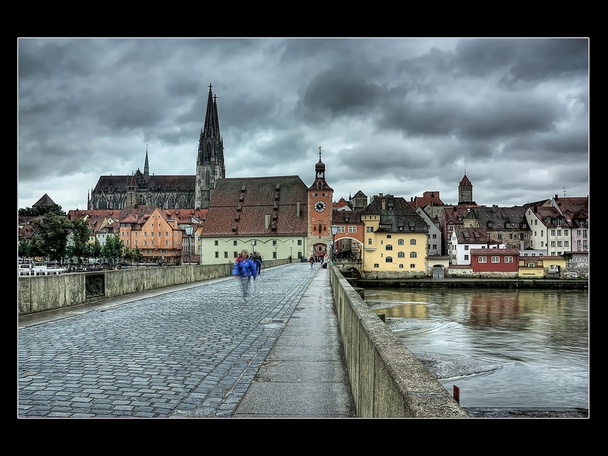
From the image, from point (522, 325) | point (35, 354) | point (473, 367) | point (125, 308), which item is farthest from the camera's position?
point (522, 325)

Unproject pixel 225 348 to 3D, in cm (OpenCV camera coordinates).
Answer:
(-115, 176, 837)

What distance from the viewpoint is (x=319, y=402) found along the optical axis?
5.48 metres

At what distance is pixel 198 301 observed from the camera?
53.3 ft

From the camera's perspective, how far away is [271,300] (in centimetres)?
1675

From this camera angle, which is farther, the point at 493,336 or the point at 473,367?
the point at 493,336

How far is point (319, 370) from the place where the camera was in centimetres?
687

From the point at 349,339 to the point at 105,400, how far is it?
2.86m

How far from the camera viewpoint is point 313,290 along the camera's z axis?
2119cm

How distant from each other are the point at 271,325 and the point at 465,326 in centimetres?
2797

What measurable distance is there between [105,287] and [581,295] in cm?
6368

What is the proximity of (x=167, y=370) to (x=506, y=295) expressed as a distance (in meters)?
65.2

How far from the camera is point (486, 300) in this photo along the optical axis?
59647 mm

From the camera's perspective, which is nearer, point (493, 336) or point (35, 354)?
point (35, 354)

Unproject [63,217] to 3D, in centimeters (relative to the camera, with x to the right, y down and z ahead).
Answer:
(-3228, -138, 7671)

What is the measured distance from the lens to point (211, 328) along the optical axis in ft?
34.4

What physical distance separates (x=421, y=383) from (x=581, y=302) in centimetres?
6178

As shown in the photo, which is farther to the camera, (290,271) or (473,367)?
(290,271)

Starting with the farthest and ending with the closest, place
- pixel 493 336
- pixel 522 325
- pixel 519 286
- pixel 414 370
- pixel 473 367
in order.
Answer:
pixel 519 286, pixel 522 325, pixel 493 336, pixel 473 367, pixel 414 370

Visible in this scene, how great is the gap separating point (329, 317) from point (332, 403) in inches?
278

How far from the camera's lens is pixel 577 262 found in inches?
3075

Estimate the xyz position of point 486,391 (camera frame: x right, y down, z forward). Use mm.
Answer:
(5090, 4575, 16021)

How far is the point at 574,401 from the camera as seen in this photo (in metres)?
15.9
